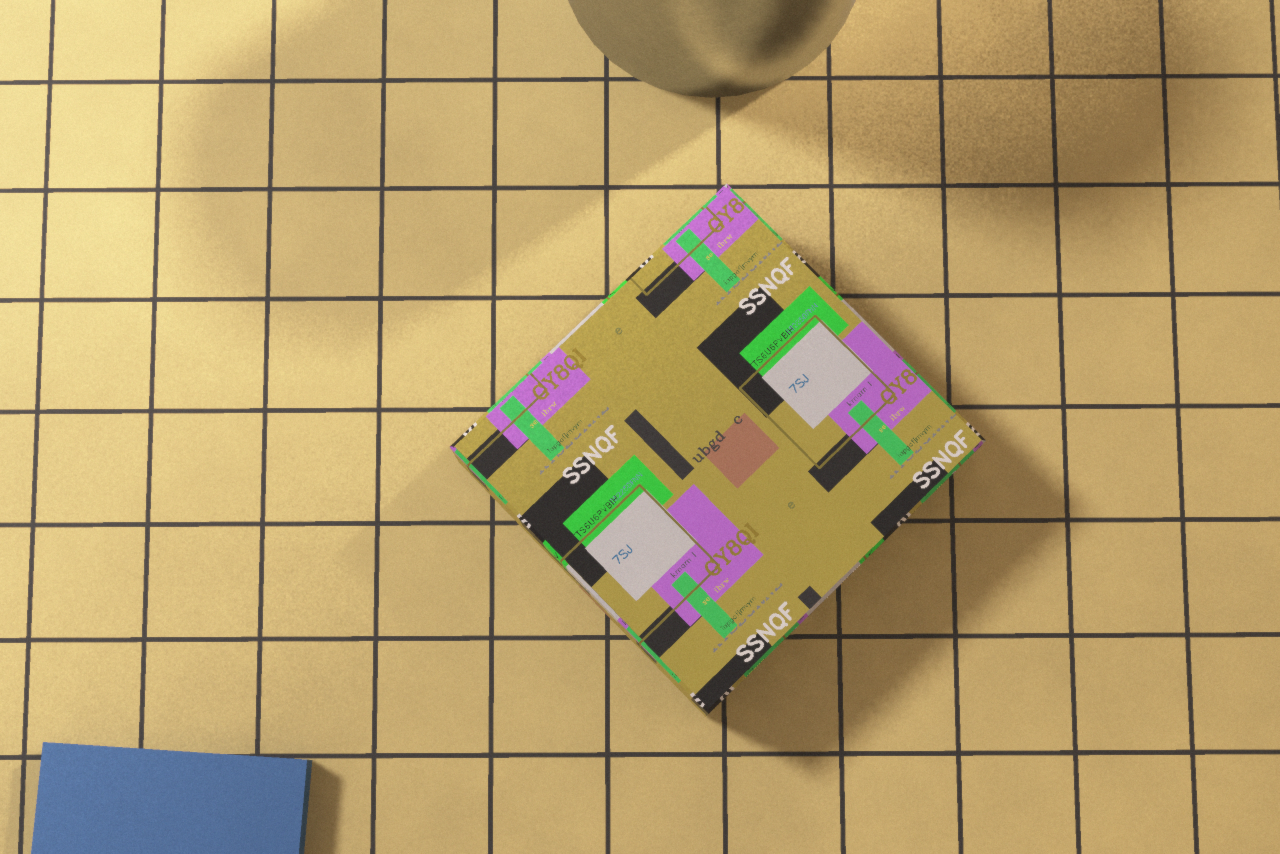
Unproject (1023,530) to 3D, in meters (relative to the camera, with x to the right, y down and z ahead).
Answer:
(0.088, 0.024, 0.511)

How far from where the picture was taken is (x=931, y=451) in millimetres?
486

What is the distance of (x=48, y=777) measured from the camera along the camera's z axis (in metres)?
0.495

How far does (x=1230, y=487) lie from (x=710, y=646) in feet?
0.424

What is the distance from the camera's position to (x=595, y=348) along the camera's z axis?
490 mm

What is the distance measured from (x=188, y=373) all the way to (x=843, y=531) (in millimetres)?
157

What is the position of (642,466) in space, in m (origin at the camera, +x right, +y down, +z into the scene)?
(0.001, 0.009, 0.486)

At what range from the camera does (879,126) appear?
52.6cm

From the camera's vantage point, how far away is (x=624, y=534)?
484 mm

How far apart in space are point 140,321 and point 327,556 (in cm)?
7.1

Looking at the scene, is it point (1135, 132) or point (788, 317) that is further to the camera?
point (1135, 132)

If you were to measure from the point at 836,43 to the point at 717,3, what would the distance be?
73mm

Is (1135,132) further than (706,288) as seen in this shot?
Yes

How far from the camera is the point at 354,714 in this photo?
505 millimetres

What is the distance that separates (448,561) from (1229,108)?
0.698 feet

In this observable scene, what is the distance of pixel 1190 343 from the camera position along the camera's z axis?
0.517 m

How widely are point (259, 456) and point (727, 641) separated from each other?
4.68 inches

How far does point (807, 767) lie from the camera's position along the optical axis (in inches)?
19.78

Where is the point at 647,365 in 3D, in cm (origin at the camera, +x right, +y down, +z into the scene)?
(0.2, -1.4, 49.0)

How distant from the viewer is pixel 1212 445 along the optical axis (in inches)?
20.22

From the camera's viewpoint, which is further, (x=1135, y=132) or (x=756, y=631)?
(x=1135, y=132)
